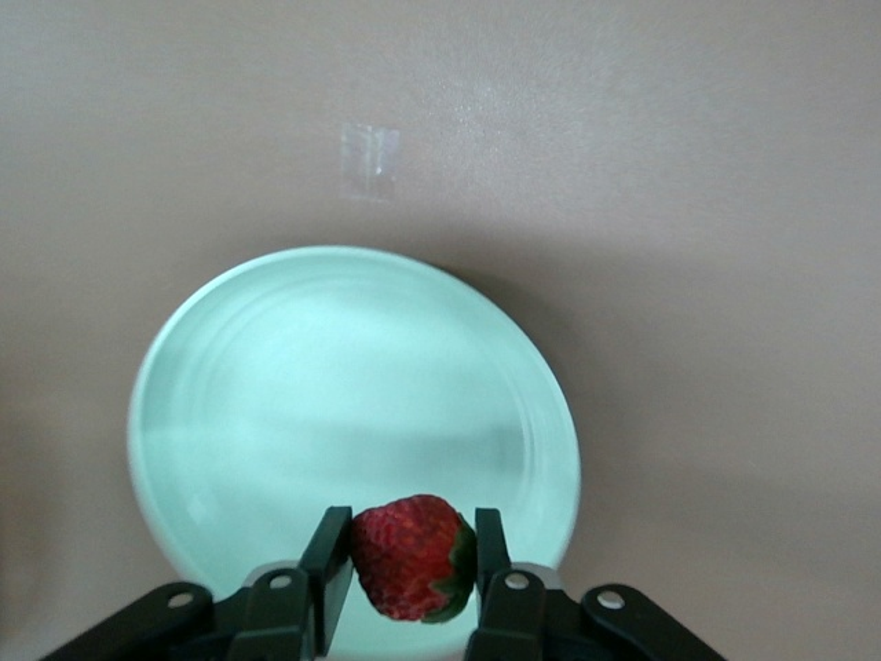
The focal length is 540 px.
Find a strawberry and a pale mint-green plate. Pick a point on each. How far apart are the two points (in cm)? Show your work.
Strawberry: pixel (415, 544), depth ≈ 13.5 cm
Pale mint-green plate: pixel (328, 375), depth ≈ 24.4 cm
Difference in the image plane ≈ 5.8 cm
Depth difference = 24.4 - 13.5 = 10.9 cm
Straight-line distance = sqrt(difference in the image plane^2 + depth difference^2) = sqrt(5.8^2 + 10.9^2) = 12.3 cm
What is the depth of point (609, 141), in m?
0.212
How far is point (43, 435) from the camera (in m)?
0.276
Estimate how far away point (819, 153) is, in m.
0.205
